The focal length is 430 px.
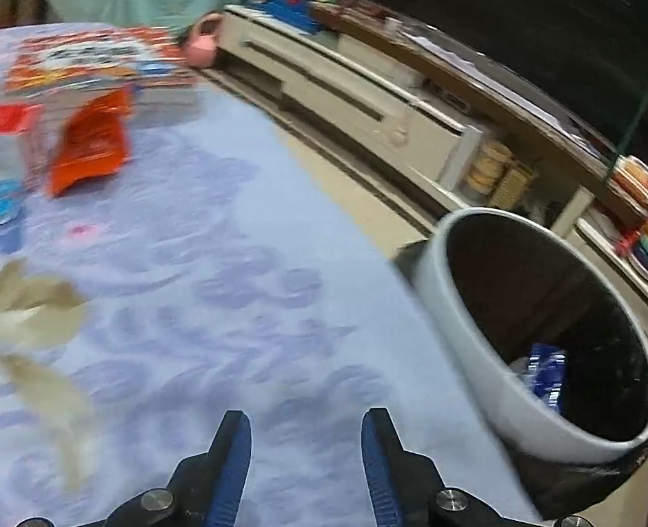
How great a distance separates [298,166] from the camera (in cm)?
30.6

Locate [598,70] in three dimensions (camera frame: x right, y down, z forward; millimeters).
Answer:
(788, -578, 946)

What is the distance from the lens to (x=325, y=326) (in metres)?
0.20

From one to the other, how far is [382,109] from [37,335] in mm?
1274

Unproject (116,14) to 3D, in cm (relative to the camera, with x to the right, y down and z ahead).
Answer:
(-76.4, -98.0, 128.4)

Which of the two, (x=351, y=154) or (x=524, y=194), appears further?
(x=351, y=154)

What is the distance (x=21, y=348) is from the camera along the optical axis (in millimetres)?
140

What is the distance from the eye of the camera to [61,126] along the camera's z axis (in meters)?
0.23

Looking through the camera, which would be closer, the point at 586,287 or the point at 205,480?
the point at 205,480

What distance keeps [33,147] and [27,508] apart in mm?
198

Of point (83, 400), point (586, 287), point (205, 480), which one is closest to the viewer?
point (205, 480)

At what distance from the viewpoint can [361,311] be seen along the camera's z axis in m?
0.21

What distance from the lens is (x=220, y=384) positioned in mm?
162

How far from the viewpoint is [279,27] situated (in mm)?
1428

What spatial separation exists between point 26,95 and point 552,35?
1306mm

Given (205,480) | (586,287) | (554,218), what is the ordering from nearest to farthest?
(205,480)
(586,287)
(554,218)

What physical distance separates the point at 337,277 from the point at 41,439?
15.8 centimetres

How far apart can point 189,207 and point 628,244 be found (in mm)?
1122

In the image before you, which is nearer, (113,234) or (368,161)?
(113,234)

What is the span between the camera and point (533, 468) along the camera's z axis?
17.7cm

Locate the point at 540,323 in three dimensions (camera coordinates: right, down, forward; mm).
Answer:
(191, 48, 339)

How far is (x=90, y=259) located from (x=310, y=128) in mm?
1402

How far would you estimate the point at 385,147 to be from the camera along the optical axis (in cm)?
131.9
